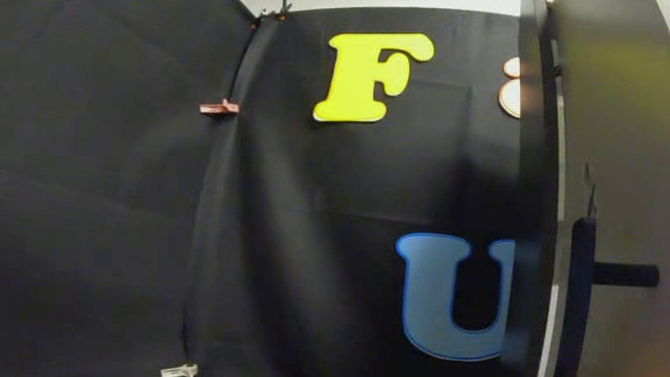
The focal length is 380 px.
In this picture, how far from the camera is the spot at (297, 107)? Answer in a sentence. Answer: Relative to the camera, the spot at (297, 107) sits at a depth of 94.4 cm.
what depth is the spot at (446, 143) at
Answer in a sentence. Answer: The distance from the camera to the spot at (446, 143) comes out to 82.1 cm.
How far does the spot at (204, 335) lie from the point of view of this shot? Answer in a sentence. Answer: The spot at (204, 335) has a depth from the camera of 80.6 cm.
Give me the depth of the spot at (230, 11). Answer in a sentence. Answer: Relative to the camera, the spot at (230, 11) sits at a depth of 92.5 cm.
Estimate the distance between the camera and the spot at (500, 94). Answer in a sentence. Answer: The z-distance from the camera to the spot at (500, 94) is 81.6 cm.
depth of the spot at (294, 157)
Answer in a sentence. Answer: The z-distance from the camera to the spot at (294, 157) is 90.7 cm.
